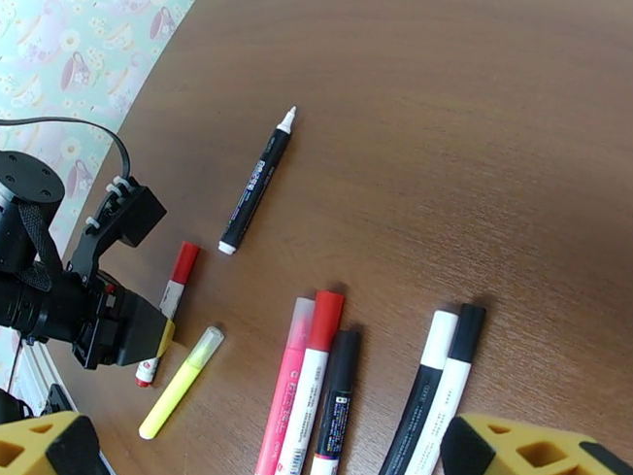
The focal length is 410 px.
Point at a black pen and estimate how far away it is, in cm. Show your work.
Location: (256, 181)
Endpoints: (224, 252), (295, 106)
Size in the image = sqrt((295 - 224)**2 + (252 - 106)**2) = 162 px
True size ~ 14.0 cm
Depth = focal length * true size / size in the image = 410 * 14.0 / 162 = 35.4 cm
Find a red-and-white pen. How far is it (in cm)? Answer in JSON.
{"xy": [304, 402], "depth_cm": 24.3}
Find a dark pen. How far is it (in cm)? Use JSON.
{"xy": [335, 392], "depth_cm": 23.3}
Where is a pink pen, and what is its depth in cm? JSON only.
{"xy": [285, 382], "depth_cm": 25.8}
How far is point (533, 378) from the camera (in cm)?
17.6
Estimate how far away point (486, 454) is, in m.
0.070
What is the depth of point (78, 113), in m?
0.604
